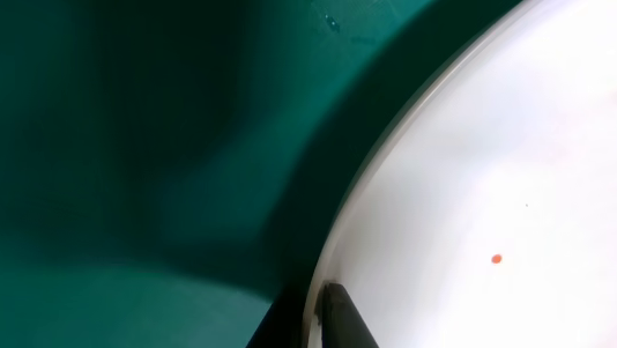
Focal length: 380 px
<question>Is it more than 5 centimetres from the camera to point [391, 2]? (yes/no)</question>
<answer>Yes.</answer>
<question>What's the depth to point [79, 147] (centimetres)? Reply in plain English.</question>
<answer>Point [79, 147] sits 7.4 centimetres from the camera.</answer>
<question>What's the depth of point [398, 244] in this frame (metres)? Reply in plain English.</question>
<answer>From the viewpoint of this photo, point [398, 244] is 0.096 metres away.</answer>
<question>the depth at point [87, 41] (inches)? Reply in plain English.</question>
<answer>Point [87, 41] is at a depth of 2.6 inches.</answer>
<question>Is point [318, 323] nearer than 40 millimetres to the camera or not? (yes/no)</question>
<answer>No.</answer>
